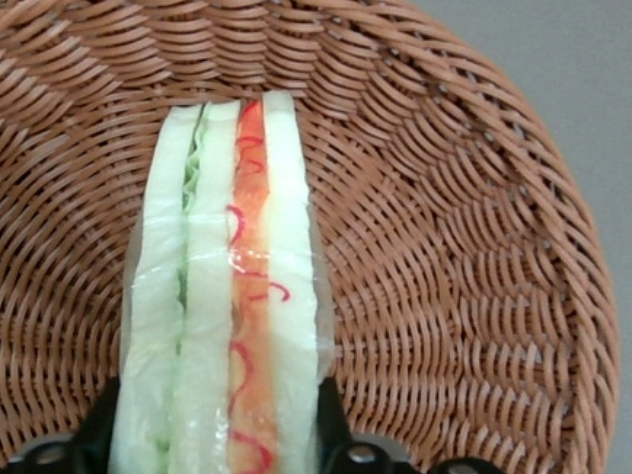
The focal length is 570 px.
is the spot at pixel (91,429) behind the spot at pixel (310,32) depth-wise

No

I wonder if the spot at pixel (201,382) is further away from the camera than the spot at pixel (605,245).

No

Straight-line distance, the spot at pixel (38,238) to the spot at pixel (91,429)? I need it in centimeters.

Approx. 11.3 centimeters

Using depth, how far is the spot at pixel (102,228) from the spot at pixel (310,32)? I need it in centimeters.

Approx. 10.9 centimeters

